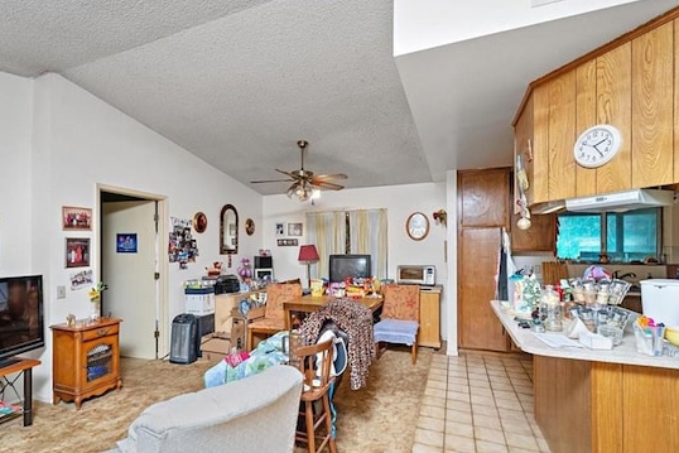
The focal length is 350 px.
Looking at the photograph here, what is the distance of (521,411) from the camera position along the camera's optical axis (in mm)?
2892

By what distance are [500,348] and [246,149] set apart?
13.3ft

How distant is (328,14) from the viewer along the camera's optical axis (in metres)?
2.47

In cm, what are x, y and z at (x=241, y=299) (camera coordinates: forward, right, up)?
(462, -135, -100)

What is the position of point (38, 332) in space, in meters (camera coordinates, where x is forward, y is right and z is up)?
(2.76, -2.56, -0.90)

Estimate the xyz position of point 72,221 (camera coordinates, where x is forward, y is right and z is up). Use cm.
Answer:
(315, -254, 4)

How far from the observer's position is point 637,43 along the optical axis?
5.46ft

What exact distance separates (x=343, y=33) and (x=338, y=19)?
0.44 feet

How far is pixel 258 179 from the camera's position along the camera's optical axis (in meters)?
5.54

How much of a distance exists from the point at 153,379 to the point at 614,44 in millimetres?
4423

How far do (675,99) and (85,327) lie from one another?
162 inches

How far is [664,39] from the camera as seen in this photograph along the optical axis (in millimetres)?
1595

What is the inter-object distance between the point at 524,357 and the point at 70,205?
5196 mm

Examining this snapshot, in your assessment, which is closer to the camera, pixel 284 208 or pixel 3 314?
pixel 3 314

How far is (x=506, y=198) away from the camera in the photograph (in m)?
4.41

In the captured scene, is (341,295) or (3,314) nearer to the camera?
(3,314)

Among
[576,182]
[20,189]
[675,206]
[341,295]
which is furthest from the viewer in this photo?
[341,295]

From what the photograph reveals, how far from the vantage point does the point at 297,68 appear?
3.04 m

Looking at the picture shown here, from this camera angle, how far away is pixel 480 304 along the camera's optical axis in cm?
443

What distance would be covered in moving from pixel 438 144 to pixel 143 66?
2731 mm

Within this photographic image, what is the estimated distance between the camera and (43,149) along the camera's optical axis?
9.82ft

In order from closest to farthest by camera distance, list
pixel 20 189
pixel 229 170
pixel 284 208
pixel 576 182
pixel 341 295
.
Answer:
1. pixel 576 182
2. pixel 20 189
3. pixel 341 295
4. pixel 229 170
5. pixel 284 208

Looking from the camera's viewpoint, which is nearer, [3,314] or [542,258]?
[3,314]
